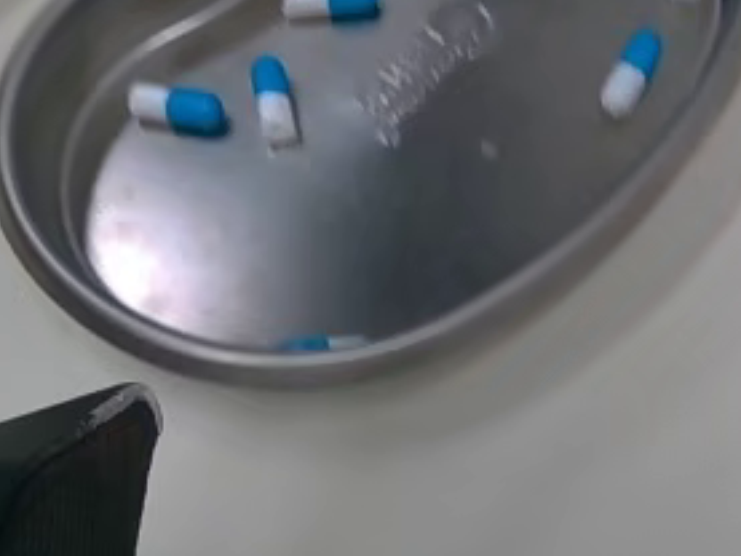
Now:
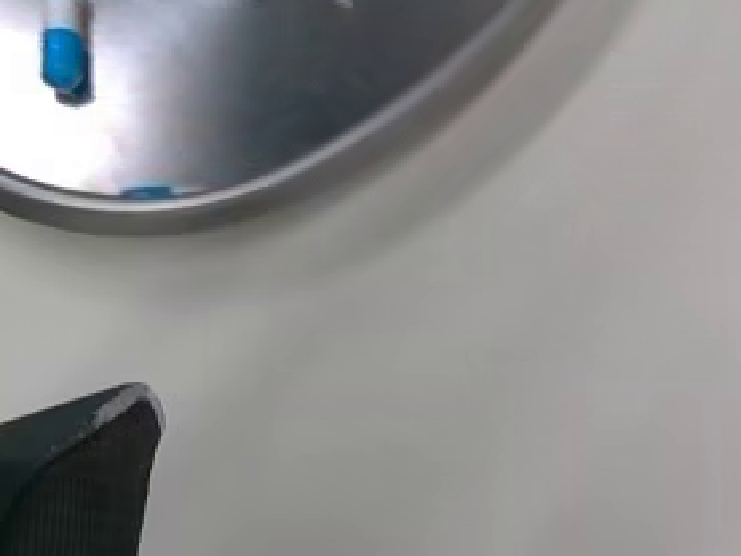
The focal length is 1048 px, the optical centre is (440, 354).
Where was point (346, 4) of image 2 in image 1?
[490, 151]
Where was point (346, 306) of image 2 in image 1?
[504, 455]
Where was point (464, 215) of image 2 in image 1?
[620, 357]
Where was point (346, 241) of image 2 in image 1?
[500, 389]
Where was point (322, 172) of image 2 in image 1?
[481, 318]
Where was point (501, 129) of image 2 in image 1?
[653, 269]
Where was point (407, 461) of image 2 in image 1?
out of view
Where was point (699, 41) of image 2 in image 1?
out of view
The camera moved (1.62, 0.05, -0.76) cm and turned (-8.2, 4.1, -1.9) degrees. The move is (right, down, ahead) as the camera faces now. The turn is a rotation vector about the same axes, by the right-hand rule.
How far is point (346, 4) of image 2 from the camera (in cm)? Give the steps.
Match in image 1: (490, 151)
Lens distortion: small
Corrected for the turn = (490, 151) rotated by (8.2, -4.1, 1.9) degrees = (425, -9)
Parallax in x = 425 - 346 = 79 px
Pixels from centre = 425 - 440 = -15 px
Depth = (focal length * move right - pixels from centre * move ahead) / parallax = (1048 * 1.62 - (-15) * (-0.76)) / 79 = (1697.76 - 11.4) / 79 = 1686.36 / 79 = 21.3 cm
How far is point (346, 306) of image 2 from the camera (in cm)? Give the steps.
Match in image 1: (504, 455)
Lens distortion: small
Corrected for the turn = (504, 455) rotated by (8.2, -4.1, 1.9) degrees = (428, 305)
Parallax in x = 428 - 346 = 82 px
Pixels from centre = 428 - 440 = -12 px
Depth = (focal length * move right - pixels from centre * move ahead) / parallax = (1048 * 1.62 - (-12) * (-0.76)) / 82 = (1697.76 - 9.12) / 82 = 1688.64 / 82 = 20.6 cm
